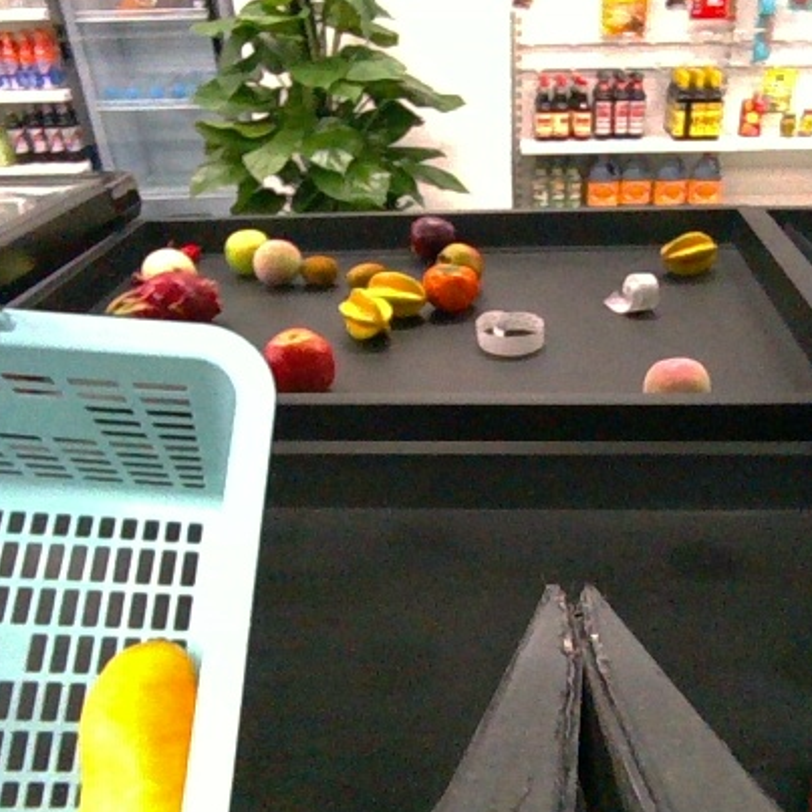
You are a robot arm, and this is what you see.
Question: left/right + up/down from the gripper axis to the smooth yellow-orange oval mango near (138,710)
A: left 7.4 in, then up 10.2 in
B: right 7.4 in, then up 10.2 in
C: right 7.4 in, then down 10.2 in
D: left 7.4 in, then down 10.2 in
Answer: D: left 7.4 in, then down 10.2 in

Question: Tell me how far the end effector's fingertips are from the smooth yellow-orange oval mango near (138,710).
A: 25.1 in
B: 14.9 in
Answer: B: 14.9 in

